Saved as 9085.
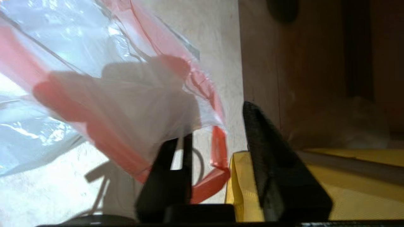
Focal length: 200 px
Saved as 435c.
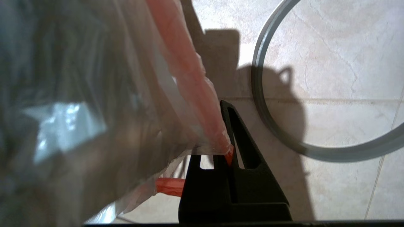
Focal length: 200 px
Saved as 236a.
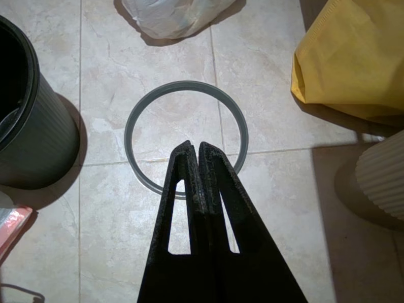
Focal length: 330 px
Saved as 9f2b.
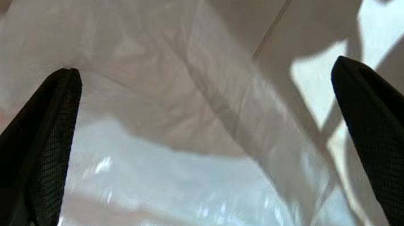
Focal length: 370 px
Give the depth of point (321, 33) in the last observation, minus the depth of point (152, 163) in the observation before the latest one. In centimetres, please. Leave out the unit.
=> -44.0
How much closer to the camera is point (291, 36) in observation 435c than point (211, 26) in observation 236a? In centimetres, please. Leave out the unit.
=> 50.4
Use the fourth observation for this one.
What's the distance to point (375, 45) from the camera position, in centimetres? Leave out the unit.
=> 23.4
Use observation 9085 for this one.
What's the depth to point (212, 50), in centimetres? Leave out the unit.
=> 37.6
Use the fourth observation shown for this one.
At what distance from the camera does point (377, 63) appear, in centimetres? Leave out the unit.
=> 23.9
